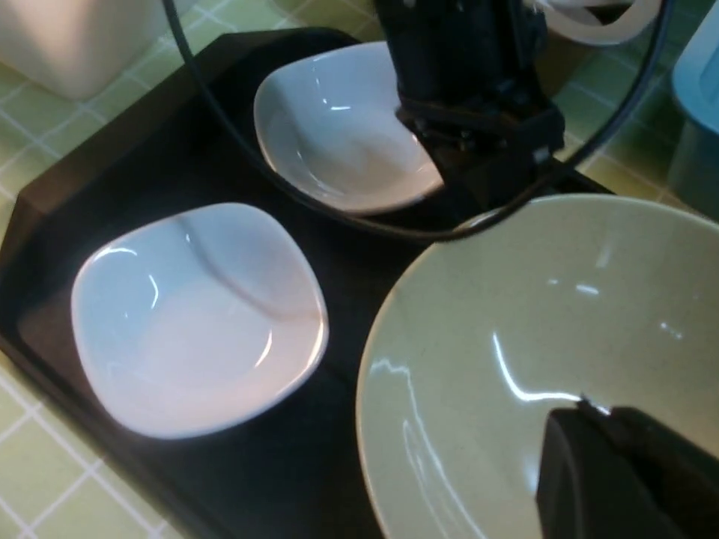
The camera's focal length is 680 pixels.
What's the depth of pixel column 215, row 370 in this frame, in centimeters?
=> approximately 35 centimeters
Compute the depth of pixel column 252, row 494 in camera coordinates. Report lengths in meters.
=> approximately 0.34 meters
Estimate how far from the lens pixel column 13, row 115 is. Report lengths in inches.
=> approximately 17 inches
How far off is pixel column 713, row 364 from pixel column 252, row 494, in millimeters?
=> approximately 236 millimeters
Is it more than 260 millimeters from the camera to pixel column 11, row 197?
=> yes
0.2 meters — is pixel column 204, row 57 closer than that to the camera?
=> no
